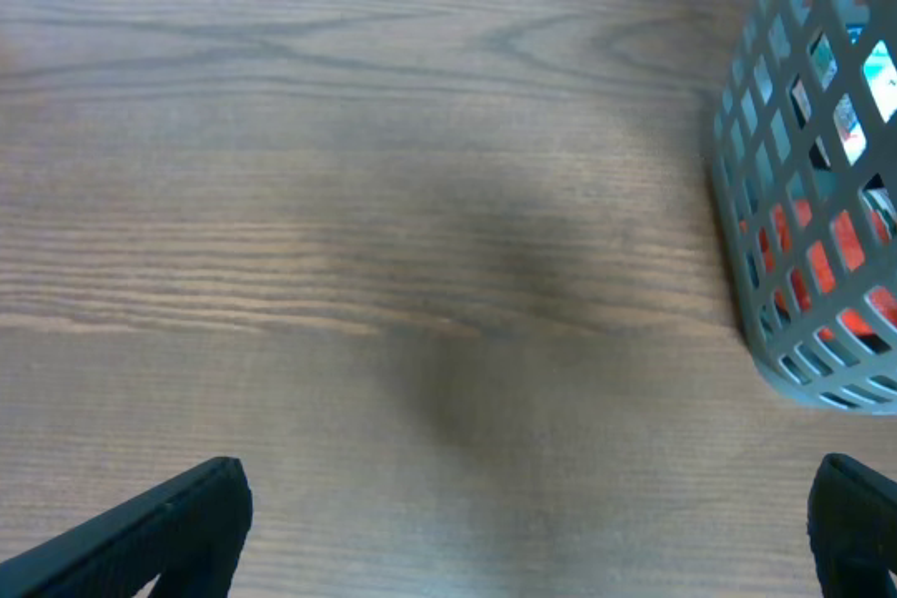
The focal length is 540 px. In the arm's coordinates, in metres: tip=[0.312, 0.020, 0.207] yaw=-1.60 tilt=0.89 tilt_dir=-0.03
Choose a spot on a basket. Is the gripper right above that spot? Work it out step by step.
Basket: pixel (874, 183)
Going straight down, the gripper lands at: (499, 531)
Offset right in the image: about 0.132 m
Offset up in the image: about 0.108 m
Image right, in the arm's axes = (cos(yaw), sin(yaw)) = (cos(-1.60), sin(-1.60)) = (-0.029, -1.000)
Image up, in the arm's axes = (-sin(yaw), cos(yaw)) = (1.000, -0.029)
Move = offset right * image right + offset up * image up = 0.132 * (-0.029, -1.000) + 0.108 * (1.000, -0.029) = (0.104, -0.135) m
Target = tip + move = (0.312, 0.020) + (0.104, -0.135) = (0.416, -0.115) m
Length of the move = sqrt(0.104^2 + (-0.135)^2) = 0.170 m
Lined up (within 0.02 m)? 0.170 >= 0.02, so no
